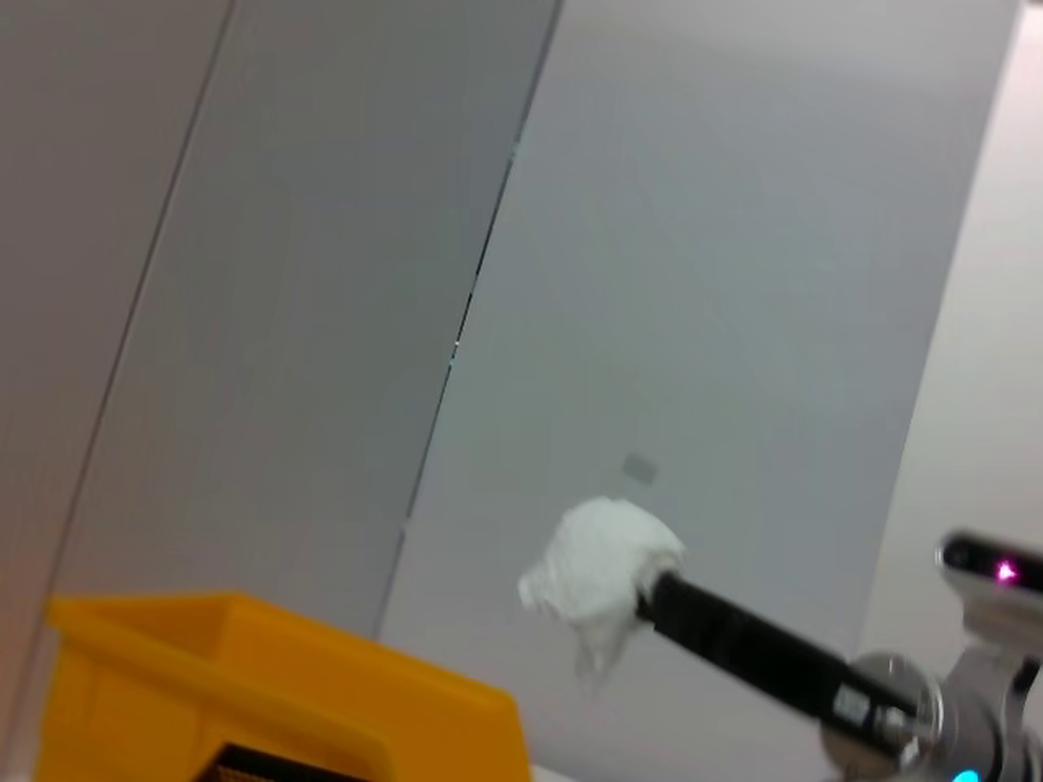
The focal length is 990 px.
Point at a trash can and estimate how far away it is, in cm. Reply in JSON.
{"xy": [263, 693], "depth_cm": 40.3}
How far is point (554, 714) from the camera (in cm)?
85.0
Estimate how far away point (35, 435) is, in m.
0.51
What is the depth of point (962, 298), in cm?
90.9
